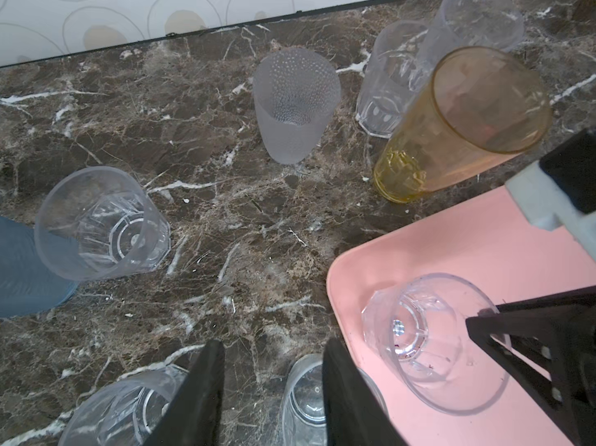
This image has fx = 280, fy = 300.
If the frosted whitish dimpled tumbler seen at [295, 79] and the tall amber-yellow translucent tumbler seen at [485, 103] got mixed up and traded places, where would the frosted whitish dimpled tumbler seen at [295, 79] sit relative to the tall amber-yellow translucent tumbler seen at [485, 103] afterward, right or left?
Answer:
right
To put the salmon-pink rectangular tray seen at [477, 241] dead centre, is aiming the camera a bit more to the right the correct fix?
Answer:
yes
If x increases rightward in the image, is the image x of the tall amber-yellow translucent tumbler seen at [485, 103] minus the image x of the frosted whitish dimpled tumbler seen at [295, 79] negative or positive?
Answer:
positive
